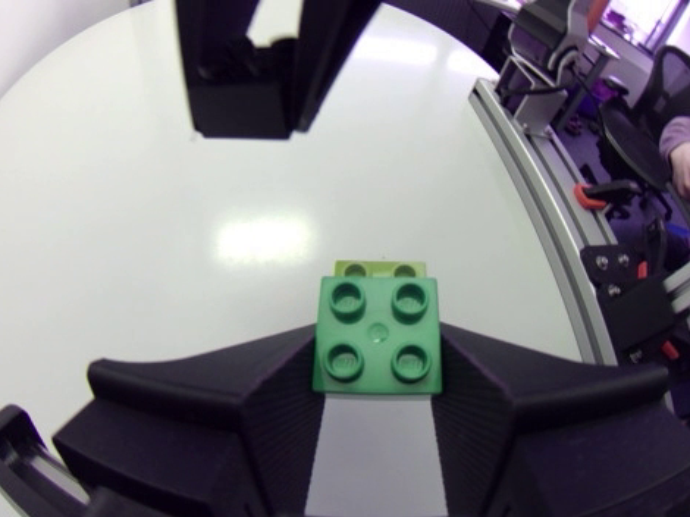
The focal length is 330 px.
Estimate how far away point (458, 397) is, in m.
0.064
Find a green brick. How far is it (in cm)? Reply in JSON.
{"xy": [379, 310], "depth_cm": 8.8}
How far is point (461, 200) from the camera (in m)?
0.313
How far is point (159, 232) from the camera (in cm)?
22.8
